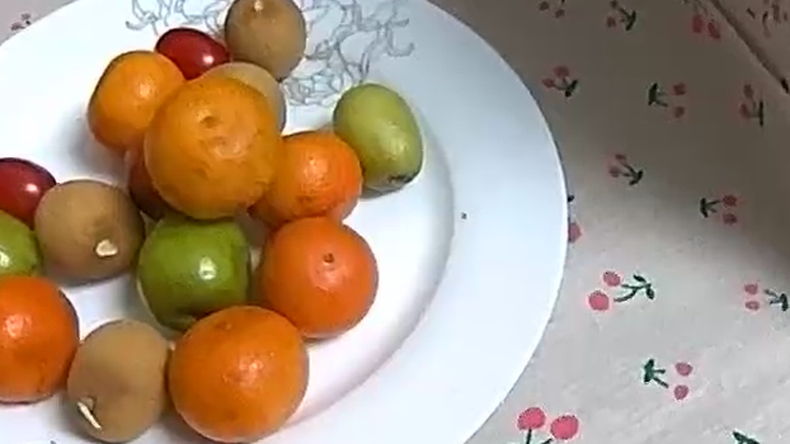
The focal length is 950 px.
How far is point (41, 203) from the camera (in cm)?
24.1
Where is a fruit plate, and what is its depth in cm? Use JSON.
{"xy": [473, 242], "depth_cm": 25.2}
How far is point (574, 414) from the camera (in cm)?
22.9
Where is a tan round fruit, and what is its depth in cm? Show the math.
Location: (92, 231)
Edge pixels: (88, 179), (88, 280)
Apparent size = 280 - 179 = 101 px
Real size ≈ 2.7 cm
Distance from the camera = focal length × real size / apparent size = 950 × 2.7 / 101 = 25.4 cm
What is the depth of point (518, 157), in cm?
26.5
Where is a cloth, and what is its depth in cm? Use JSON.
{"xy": [775, 208], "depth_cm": 25.9}
